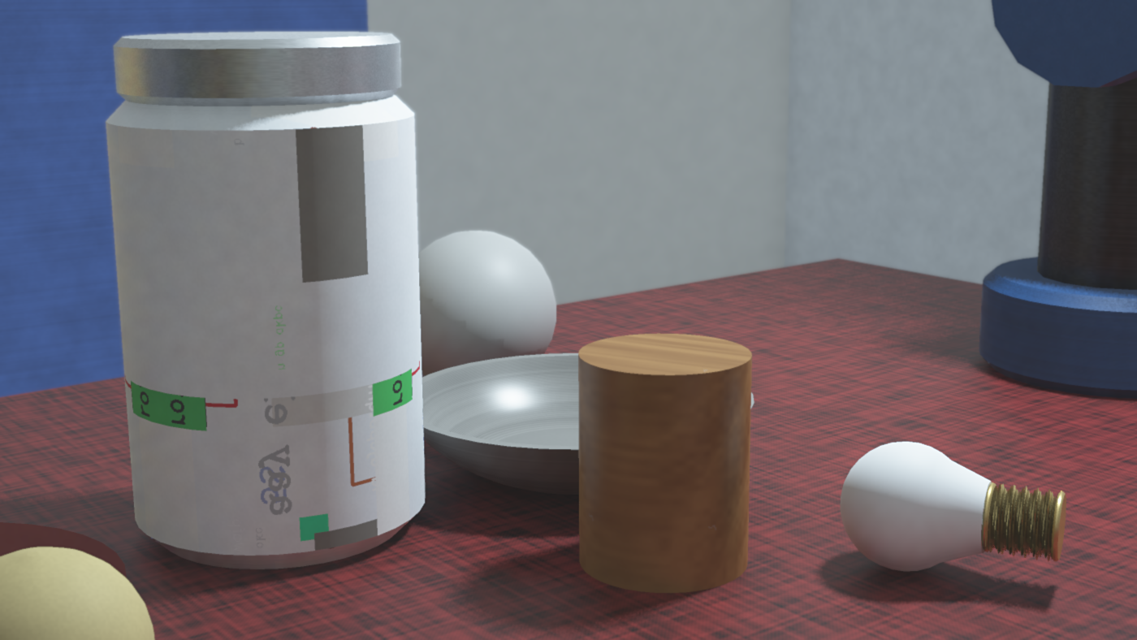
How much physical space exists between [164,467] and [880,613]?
0.173 m

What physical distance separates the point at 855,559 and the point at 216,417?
0.160 meters

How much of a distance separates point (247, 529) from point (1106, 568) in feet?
0.683

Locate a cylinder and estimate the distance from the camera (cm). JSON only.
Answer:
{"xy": [664, 461], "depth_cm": 34.1}

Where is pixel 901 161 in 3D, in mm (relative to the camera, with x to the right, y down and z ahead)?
(941, -448, 4187)

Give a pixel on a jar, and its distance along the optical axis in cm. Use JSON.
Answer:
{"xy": [268, 293], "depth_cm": 34.3}

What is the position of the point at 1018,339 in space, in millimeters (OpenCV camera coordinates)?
(159, 7, 525)

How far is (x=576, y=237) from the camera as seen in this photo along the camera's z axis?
165.45 inches

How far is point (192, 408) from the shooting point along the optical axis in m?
0.351

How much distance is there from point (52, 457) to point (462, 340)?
133mm

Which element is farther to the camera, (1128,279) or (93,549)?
(1128,279)

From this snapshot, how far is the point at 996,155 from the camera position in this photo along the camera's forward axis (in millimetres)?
3902

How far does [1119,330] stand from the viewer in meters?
0.502

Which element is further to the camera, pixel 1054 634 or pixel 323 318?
pixel 323 318

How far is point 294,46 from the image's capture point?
337mm

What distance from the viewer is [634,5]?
4.172m

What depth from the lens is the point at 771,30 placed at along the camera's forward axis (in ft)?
14.641

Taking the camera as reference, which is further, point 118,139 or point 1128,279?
point 1128,279

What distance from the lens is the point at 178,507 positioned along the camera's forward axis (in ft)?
1.179
